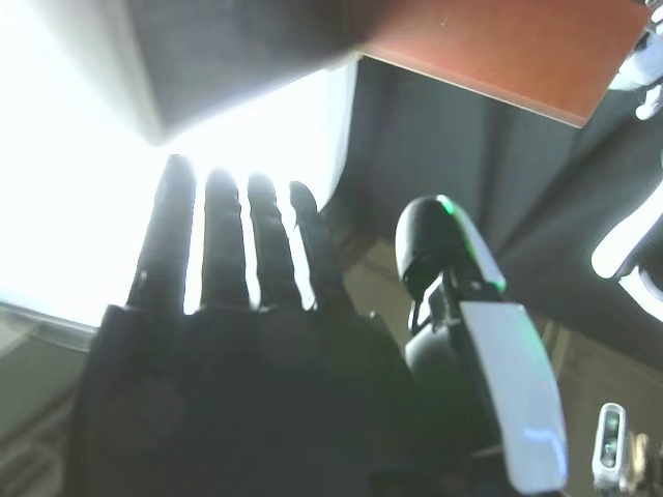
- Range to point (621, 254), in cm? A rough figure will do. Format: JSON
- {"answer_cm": 51}
